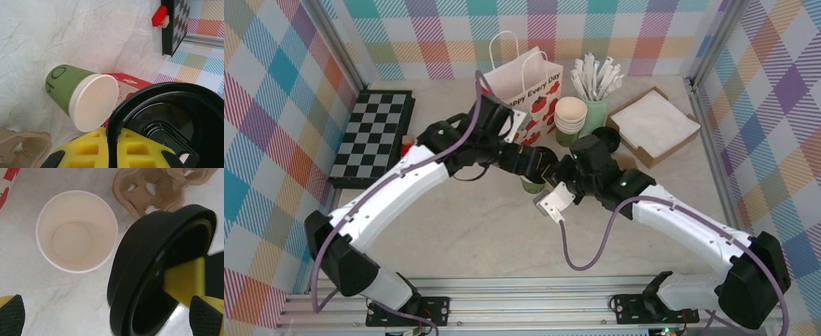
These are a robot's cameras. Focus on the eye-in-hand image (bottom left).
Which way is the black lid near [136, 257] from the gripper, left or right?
Right.
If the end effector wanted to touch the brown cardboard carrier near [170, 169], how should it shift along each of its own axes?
Right 10.3 cm, up 0.0 cm and forward 28.3 cm.
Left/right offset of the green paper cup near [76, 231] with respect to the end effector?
Left 4.5 cm.
